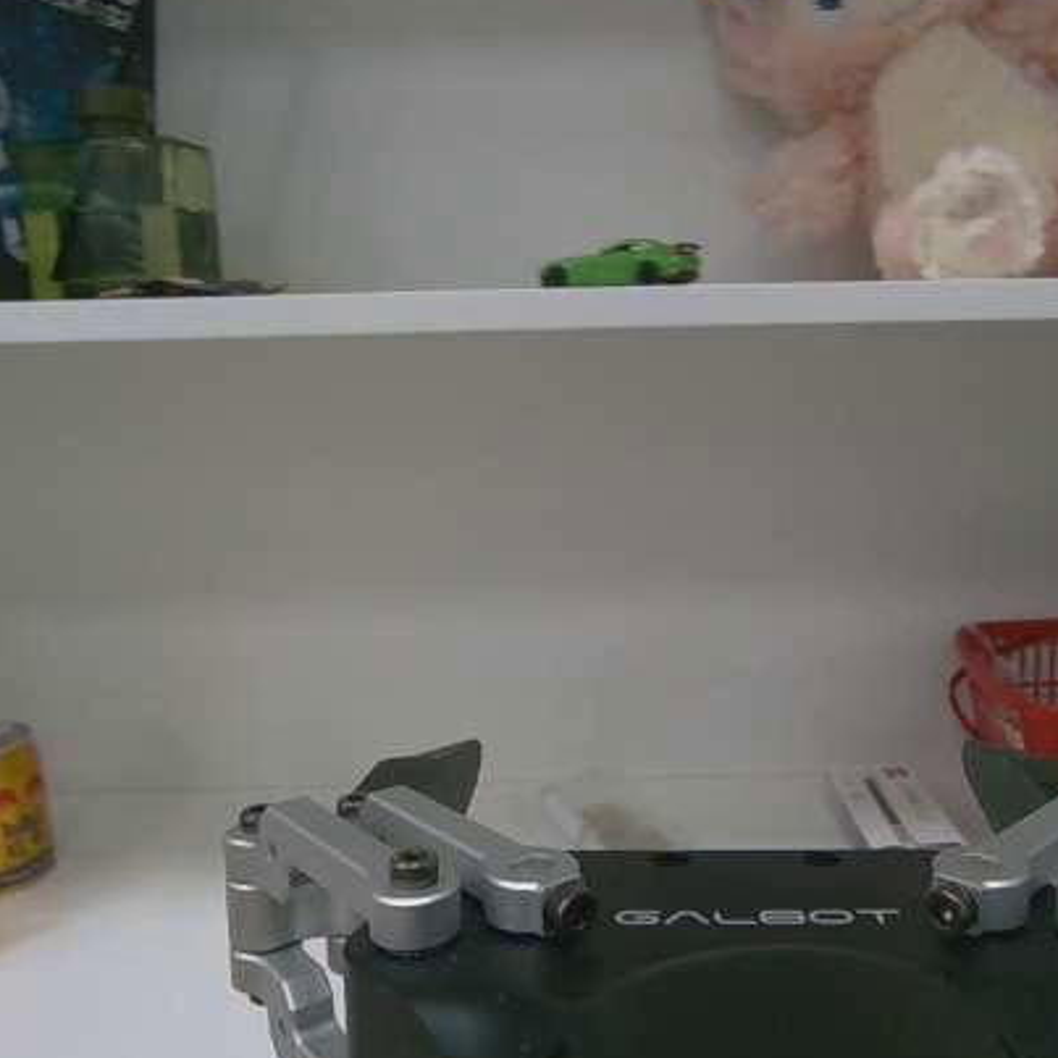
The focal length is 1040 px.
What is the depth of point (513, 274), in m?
0.690
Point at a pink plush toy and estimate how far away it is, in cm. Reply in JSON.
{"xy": [880, 22], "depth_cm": 57.1}
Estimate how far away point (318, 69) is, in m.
0.665
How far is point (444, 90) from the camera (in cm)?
66.9
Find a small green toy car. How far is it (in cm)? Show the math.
Position in the image: (641, 261)
Opposite edges: (555, 262), (699, 262)
Size in pixels = 699 - 555 = 144 px
Real size ≈ 7.4 cm
Distance from the camera = focal length * real size / size in pixels = 1040 * 7.4 / 144 = 53.4 cm
